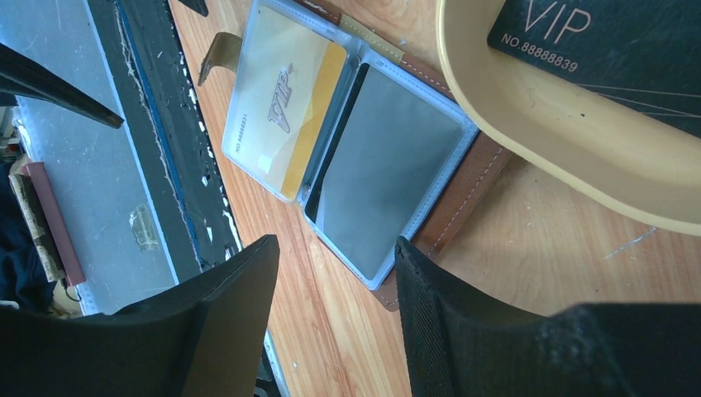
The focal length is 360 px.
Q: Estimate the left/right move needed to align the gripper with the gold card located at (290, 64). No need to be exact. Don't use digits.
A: Left: twenty-two millimetres.
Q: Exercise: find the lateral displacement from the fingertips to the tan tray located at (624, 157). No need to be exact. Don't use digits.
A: Right: ninety-four millimetres.
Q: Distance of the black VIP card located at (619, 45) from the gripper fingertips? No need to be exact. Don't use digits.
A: One hundred fifteen millimetres.
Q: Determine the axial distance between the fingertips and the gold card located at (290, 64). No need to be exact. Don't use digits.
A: Seventy-seven millimetres.
